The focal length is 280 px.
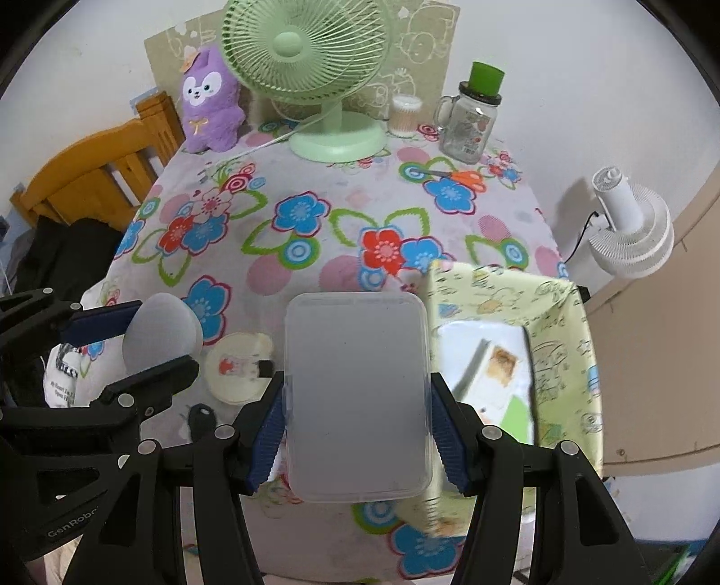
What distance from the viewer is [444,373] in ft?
0.828

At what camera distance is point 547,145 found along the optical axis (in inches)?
18.32

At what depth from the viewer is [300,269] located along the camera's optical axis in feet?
1.013

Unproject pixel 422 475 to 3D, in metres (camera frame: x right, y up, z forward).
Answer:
(0.025, -0.065, 0.092)

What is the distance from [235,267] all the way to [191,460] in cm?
28.0

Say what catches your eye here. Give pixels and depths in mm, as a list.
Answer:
- green patterned bin [562,360]: 200 mm
- round white lid [238,364]: 251 mm

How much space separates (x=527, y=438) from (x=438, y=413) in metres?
0.215

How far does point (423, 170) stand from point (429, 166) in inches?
0.72

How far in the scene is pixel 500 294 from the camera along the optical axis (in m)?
0.219

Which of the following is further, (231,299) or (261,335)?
(231,299)

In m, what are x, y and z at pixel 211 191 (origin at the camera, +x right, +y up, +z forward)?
(-0.232, 0.184, 0.369)

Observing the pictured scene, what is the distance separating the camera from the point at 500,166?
0.424 meters

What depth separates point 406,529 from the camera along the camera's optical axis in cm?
19.5

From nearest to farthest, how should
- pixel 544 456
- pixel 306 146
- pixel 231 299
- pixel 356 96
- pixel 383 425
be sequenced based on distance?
pixel 544 456, pixel 383 425, pixel 231 299, pixel 306 146, pixel 356 96

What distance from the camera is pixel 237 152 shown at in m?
0.417

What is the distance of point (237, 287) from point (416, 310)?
0.815ft

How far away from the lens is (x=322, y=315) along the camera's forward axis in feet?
0.354

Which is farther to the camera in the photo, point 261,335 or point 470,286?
point 261,335
